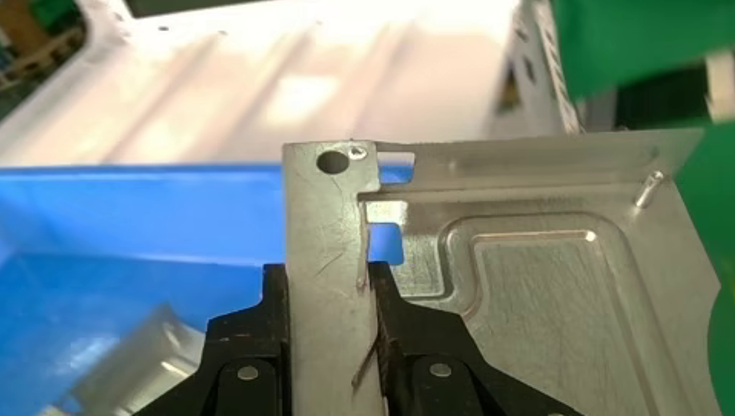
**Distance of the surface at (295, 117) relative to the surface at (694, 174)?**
Approx. 46.1 centimetres.

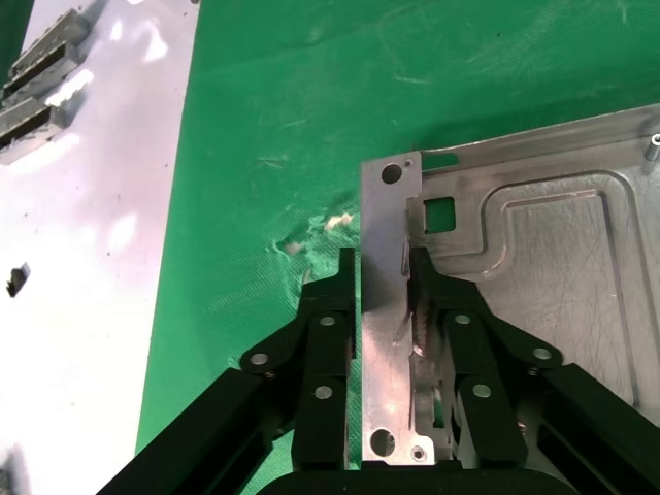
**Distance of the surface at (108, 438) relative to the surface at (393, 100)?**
Approx. 38.6 centimetres.

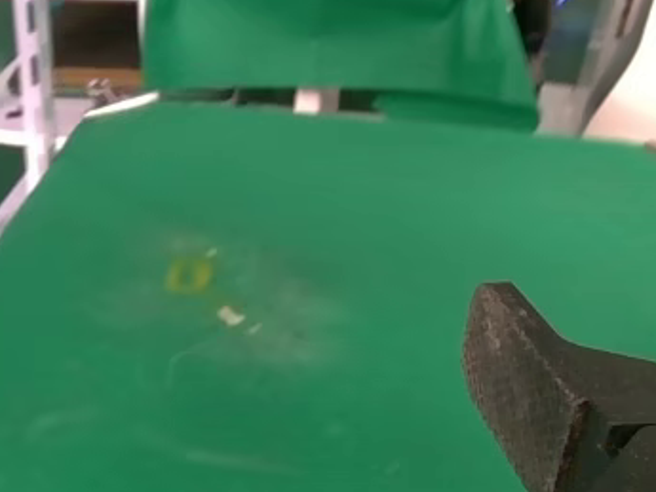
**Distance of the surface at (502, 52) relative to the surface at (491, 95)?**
Approx. 7.2 centimetres.

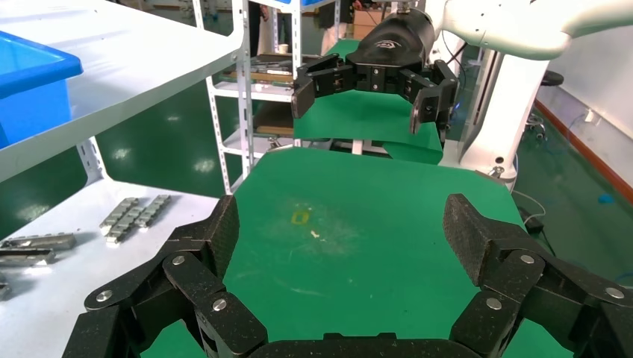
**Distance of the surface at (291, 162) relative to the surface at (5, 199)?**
Approx. 229.9 centimetres.

